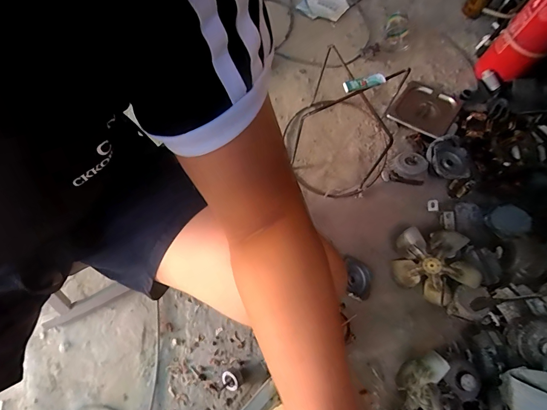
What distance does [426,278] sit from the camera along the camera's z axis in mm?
780

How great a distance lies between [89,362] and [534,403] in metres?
0.84

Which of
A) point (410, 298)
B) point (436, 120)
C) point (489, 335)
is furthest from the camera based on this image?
point (436, 120)

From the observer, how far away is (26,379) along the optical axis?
0.72m

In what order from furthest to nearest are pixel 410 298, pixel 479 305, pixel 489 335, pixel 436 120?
pixel 436 120 > pixel 410 298 > pixel 489 335 > pixel 479 305

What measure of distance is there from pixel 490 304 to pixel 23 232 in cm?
70.9

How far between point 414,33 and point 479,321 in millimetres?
801

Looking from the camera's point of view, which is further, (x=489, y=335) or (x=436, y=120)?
(x=436, y=120)

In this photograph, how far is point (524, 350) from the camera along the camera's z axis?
2.011 ft

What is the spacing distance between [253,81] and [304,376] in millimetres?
203

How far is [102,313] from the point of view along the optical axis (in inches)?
30.18

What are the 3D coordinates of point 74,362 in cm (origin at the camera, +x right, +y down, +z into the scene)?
(-44.3, 35.0, 73.3)

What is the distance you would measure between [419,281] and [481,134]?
0.42 meters

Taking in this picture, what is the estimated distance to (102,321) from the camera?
2.498 feet

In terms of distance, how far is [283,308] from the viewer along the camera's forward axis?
0.26m

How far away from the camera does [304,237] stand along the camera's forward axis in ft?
0.87

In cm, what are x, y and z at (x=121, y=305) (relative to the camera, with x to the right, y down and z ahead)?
(-35.6, 23.6, 77.5)

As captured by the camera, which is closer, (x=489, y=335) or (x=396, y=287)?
(x=489, y=335)

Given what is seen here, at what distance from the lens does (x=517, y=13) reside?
85.4cm

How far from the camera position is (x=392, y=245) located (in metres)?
0.84

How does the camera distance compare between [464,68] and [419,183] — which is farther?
[464,68]

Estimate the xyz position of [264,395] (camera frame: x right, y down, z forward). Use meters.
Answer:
(-0.019, 0.375, 0.664)

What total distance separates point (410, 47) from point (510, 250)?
1.968 feet
